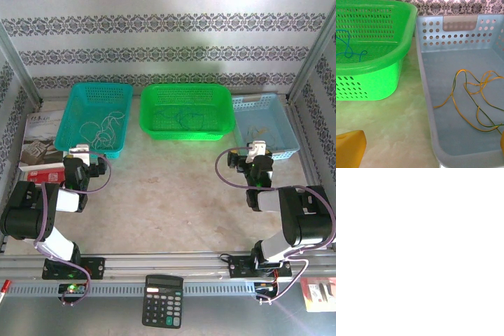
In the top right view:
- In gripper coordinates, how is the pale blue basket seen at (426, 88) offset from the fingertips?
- Left: 0.7 cm, up: 1.0 cm and forward: 5.4 cm
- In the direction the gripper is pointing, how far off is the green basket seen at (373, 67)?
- 7.2 cm
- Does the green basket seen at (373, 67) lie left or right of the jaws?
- Left
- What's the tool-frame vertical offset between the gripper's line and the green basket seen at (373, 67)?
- Up: 2.6 cm
